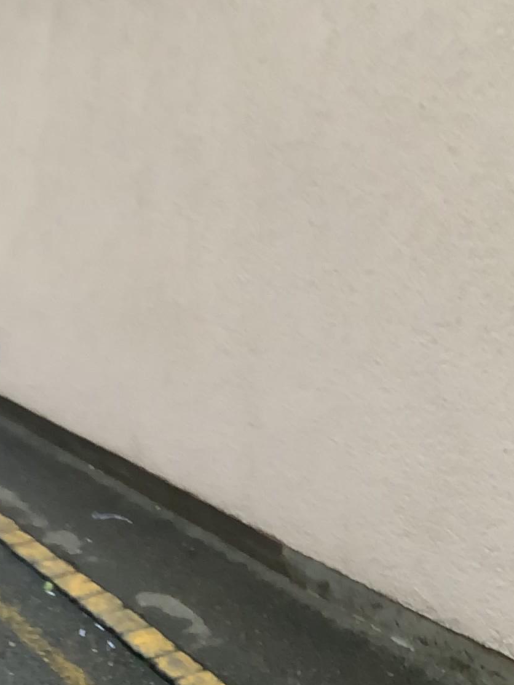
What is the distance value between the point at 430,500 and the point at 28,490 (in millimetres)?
2154

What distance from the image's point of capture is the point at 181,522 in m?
4.30

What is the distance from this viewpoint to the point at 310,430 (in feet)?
12.0

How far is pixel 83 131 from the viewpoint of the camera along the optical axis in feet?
15.7

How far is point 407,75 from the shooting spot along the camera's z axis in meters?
3.20

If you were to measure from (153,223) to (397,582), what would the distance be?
191 cm

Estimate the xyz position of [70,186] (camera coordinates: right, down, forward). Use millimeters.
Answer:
(-940, -785, 4905)

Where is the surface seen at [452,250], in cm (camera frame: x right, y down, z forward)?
(61, -29, 309)

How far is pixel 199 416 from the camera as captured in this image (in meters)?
4.21

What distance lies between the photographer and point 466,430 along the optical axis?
308cm

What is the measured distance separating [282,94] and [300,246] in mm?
589

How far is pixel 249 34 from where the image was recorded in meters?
3.83

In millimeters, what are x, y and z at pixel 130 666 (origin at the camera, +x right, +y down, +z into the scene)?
(-391, 990, 3118)

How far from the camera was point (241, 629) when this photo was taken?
11.0ft

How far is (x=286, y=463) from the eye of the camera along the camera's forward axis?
378cm
